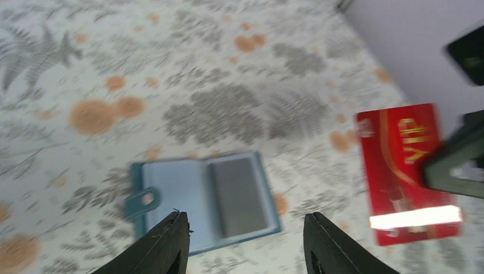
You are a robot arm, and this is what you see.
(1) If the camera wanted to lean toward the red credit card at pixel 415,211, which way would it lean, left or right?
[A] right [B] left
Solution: [A]
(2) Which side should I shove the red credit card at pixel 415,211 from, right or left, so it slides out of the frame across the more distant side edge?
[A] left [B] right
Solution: [B]
